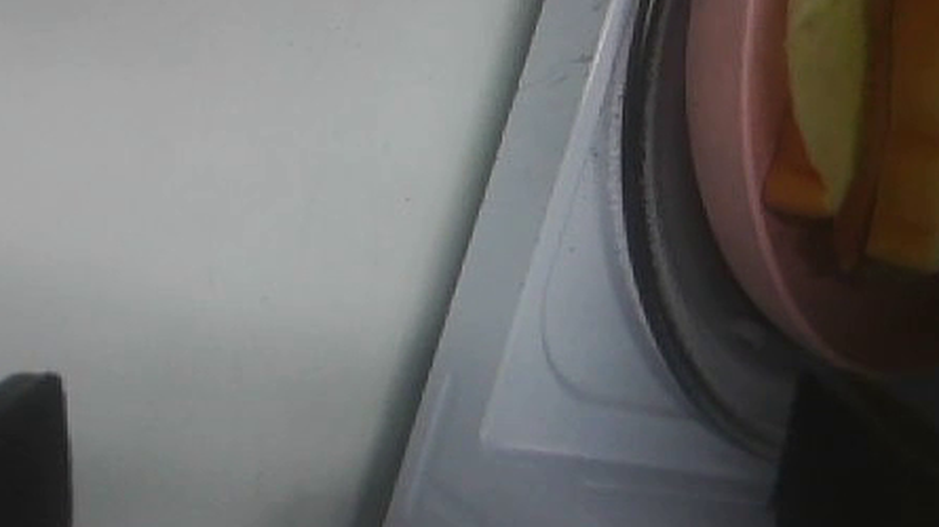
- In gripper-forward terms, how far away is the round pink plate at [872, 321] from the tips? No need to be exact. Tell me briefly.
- 189 mm.
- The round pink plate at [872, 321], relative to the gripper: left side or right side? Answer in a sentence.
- That's right.
